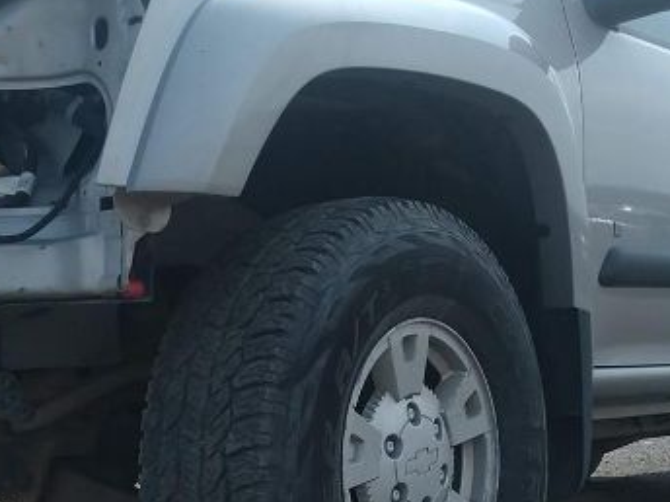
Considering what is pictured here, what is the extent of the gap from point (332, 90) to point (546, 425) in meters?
0.83

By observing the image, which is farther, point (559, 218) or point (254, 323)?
point (559, 218)

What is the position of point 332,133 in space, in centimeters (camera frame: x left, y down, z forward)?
(1, -25, 306)

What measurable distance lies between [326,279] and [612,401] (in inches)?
54.3

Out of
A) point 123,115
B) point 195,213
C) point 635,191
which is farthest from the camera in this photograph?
point 635,191

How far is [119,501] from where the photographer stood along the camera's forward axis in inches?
114

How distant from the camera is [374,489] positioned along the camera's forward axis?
2540 mm

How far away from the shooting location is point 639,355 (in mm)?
3578

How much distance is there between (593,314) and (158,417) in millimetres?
1321

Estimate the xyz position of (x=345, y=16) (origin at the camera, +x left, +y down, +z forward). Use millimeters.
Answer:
(-19, -418, 2573)

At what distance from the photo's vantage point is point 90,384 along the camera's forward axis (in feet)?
9.07

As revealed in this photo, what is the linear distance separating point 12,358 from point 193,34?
0.71 metres

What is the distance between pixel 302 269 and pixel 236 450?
0.35 meters

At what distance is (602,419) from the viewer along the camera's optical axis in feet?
12.0

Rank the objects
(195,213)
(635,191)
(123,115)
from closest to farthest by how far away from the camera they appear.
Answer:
(123,115) → (195,213) → (635,191)

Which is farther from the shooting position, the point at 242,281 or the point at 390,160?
the point at 390,160

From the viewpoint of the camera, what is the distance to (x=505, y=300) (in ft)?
9.30

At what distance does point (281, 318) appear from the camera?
7.80ft

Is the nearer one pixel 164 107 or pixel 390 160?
pixel 164 107

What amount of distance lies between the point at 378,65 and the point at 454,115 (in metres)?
0.49

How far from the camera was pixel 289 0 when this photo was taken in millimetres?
2508

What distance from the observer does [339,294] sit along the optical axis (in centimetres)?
243

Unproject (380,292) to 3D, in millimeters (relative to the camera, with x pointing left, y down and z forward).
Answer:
(-82, 76, 2533)
